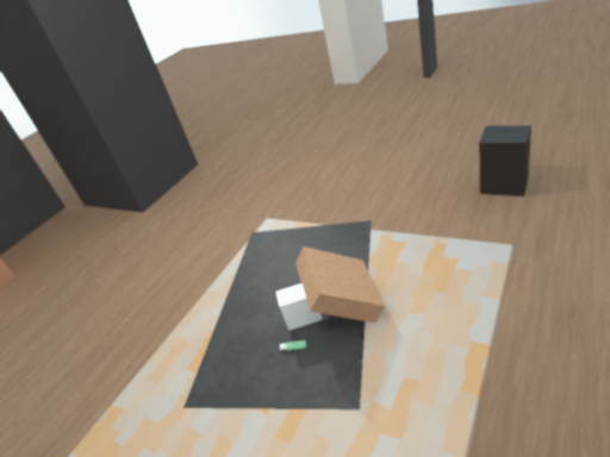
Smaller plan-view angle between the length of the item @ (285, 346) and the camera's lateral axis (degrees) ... 1
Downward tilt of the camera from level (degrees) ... 35
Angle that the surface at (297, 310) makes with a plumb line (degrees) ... 0
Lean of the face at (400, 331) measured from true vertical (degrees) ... 90
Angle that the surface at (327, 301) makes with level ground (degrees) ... 89
